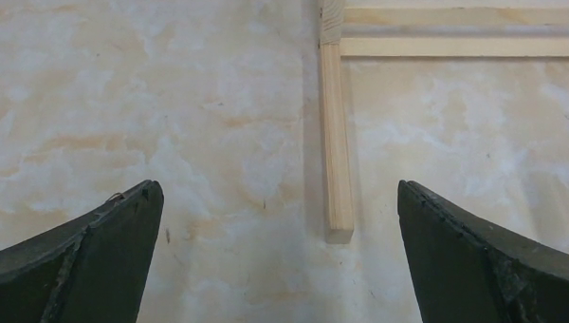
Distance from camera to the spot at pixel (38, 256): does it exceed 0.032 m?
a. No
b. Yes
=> b
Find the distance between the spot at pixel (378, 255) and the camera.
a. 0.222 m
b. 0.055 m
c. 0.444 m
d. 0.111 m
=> a
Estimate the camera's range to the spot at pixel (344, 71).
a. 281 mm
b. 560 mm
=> a
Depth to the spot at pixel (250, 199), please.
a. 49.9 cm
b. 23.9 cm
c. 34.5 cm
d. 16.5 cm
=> b
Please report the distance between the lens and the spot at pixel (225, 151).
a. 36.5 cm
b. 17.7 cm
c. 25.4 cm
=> c
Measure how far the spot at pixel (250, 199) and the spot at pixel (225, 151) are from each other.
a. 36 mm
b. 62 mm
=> a
